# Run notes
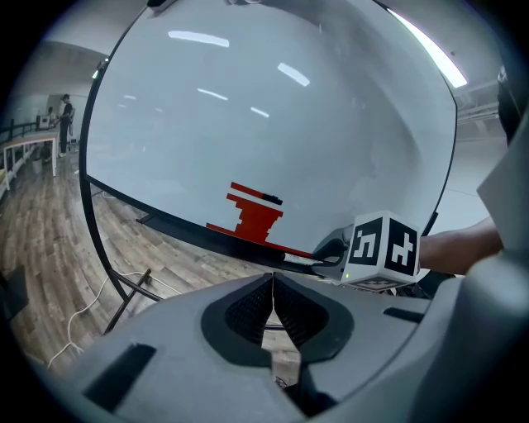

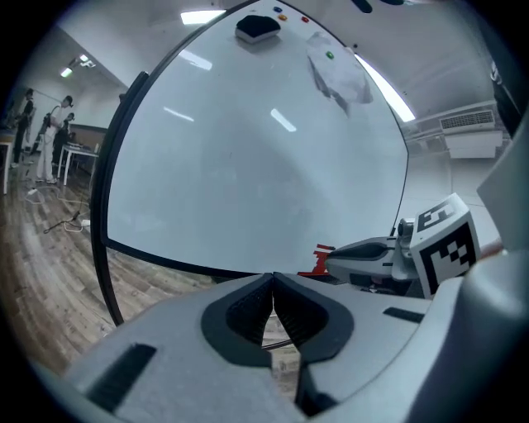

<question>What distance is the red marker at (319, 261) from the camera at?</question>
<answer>34.0 centimeters.</answer>
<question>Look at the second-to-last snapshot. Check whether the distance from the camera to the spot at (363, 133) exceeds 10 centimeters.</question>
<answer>Yes.</answer>
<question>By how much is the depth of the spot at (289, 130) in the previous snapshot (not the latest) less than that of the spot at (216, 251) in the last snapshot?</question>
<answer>4.5 centimeters.</answer>
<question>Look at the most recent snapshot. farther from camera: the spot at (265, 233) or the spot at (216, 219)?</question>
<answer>The spot at (265, 233).</answer>
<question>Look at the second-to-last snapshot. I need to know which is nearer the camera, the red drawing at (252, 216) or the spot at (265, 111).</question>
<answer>The spot at (265, 111).</answer>
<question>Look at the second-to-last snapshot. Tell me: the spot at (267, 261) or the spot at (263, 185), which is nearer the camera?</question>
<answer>The spot at (263, 185).</answer>
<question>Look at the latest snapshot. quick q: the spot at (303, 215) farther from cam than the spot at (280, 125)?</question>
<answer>Yes.</answer>
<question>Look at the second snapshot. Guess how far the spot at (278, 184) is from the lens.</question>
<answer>24.0 centimeters.</answer>
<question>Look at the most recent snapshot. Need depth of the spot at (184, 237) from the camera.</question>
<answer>19.4 centimeters.</answer>
